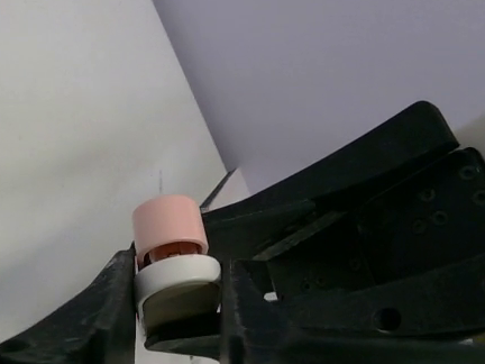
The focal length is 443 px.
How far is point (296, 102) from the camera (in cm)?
76.3
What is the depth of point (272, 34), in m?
0.728
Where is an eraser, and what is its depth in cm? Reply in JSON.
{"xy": [167, 224], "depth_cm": 13.0}
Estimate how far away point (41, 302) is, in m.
0.385
